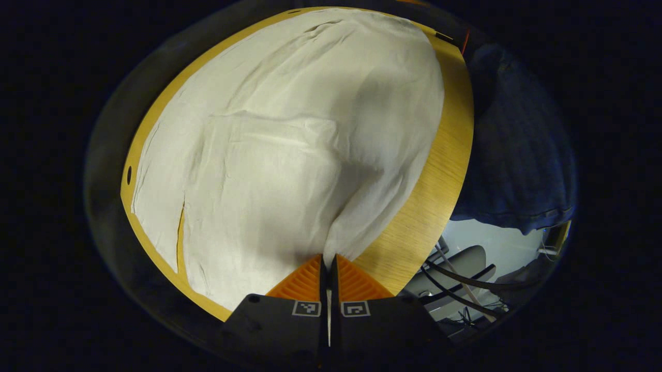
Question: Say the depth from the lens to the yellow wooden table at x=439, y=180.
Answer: Approx. 12.4 centimetres

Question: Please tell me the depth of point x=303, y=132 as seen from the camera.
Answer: Approx. 13.1 centimetres

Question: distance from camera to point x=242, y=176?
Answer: Approx. 13.6 centimetres

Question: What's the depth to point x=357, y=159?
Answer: Approx. 12.6 centimetres

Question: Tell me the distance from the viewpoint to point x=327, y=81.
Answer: Approx. 13.0 centimetres

